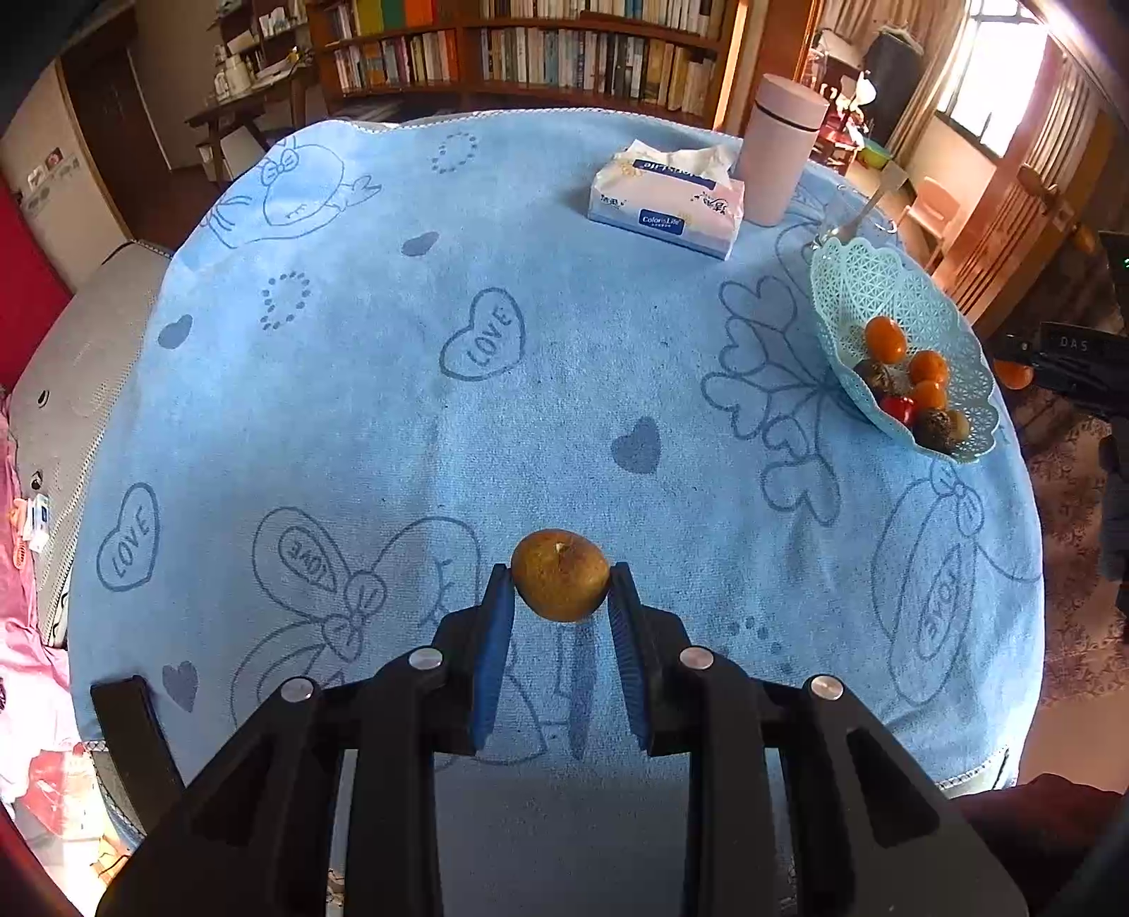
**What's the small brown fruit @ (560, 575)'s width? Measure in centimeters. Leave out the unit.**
2.7

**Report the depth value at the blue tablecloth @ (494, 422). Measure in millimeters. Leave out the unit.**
261

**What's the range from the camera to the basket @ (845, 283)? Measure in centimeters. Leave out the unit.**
30.1

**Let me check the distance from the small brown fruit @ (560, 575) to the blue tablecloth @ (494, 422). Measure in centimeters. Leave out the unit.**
16.3

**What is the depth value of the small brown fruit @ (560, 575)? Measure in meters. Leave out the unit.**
0.113

